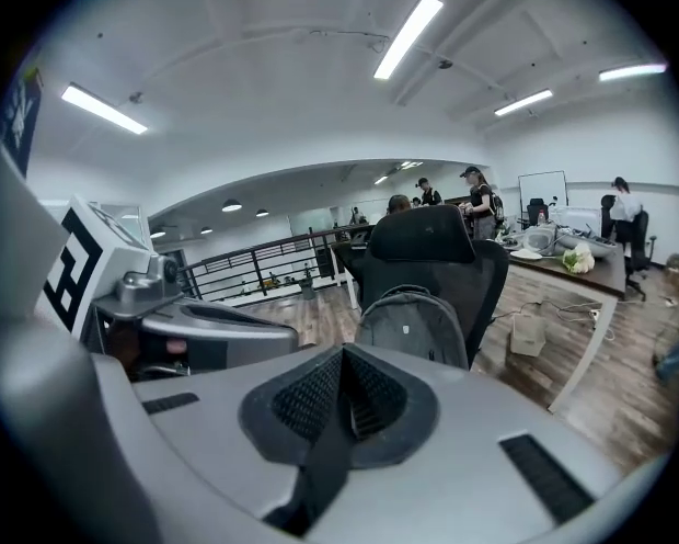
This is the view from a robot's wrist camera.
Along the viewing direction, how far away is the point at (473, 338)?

Depth: 15.1 inches.

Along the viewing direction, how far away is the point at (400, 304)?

Depth: 18.2 inches.

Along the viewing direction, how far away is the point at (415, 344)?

Depth: 16.5 inches.

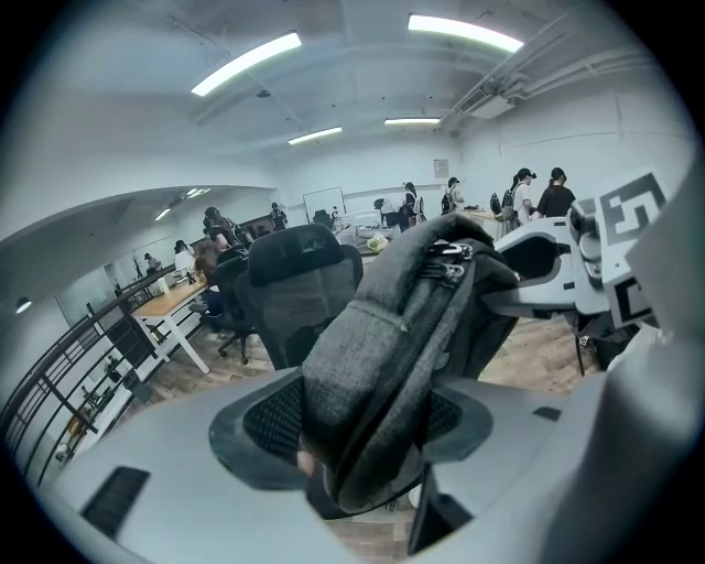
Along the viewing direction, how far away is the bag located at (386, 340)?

Depth: 3.5 inches.

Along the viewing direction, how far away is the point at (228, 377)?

Depth: 52.0 inches.

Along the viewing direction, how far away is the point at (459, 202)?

Depth: 148.2 inches.

